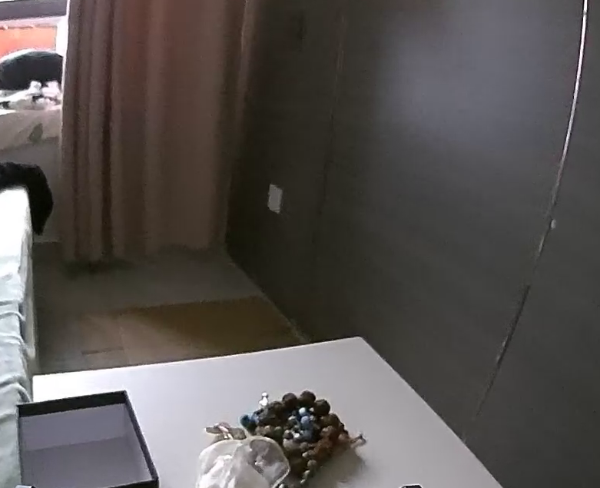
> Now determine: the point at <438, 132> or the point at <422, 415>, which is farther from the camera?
the point at <438, 132>
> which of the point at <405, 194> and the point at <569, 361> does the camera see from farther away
the point at <405, 194>
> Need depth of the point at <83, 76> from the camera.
about 146.2 cm
